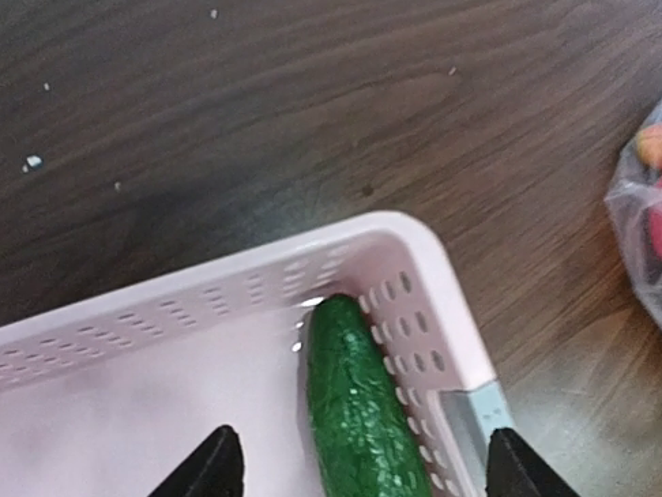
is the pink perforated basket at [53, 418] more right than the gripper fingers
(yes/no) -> No.
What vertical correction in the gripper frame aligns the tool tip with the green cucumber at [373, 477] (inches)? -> The up/down move of the end effector in its own frame that lines it up with the green cucumber at [373, 477] is 3 in down.
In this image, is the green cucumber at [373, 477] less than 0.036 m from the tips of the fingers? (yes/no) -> No.
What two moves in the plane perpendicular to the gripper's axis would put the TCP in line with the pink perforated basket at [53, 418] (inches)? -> The gripper should go 6 in left and 3 in down.
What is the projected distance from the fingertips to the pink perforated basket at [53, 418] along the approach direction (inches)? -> 2 in along the approach axis.
